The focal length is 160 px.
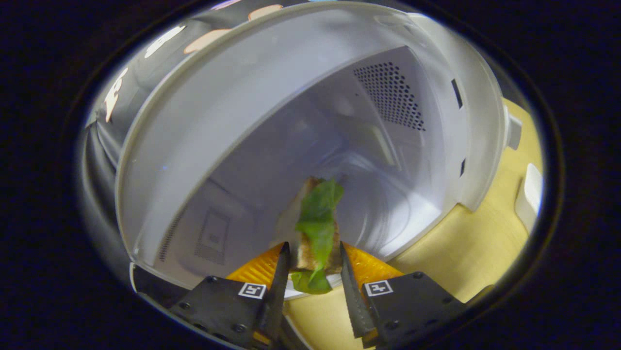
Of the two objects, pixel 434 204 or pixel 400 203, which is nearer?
pixel 434 204

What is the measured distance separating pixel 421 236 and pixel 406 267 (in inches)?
1.97

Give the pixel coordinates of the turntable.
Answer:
(388, 213)

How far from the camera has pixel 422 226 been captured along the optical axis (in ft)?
0.444

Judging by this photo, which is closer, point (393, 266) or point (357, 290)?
point (357, 290)

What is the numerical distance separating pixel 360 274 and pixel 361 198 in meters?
0.166

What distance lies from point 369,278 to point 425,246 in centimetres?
14.1

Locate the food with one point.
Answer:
(318, 228)

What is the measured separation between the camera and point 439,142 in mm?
80

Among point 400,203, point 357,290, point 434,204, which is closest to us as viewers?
point 357,290

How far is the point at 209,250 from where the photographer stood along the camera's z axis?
170mm

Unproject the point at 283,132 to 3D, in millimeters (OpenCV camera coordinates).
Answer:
(-56, -109, 306)

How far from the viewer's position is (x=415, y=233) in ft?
0.448

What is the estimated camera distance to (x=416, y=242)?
0.149 meters

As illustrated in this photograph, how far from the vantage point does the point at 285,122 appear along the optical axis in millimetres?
294

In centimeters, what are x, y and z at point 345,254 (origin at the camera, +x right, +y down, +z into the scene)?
(2.5, 6.0, 9.6)

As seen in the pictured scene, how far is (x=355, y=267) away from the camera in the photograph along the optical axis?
0.079 meters

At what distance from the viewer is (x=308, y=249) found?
0.098m

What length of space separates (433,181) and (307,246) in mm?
137
